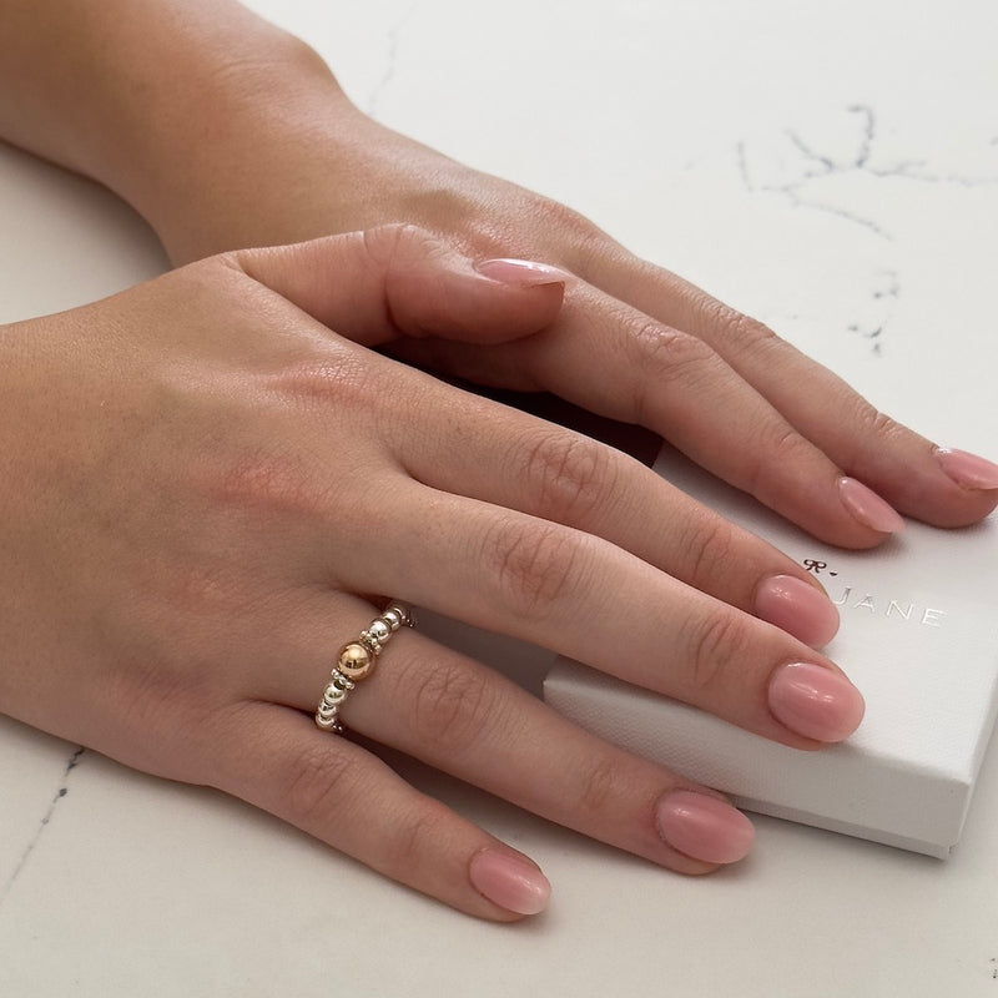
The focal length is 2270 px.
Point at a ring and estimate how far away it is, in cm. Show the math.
Location: (359, 663)
Endpoints: (317, 724), (401, 603)
Span in the image = sqrt((401 - 317)^2 + (724 - 603)^2) = 147 px
Physical span: about 1.9 cm
Distance = focal length * physical span / span in the image = 2270 * 1.9 / 147 = 29.3 cm
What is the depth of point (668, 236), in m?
0.38
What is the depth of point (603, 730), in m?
0.29
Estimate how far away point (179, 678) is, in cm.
29.8
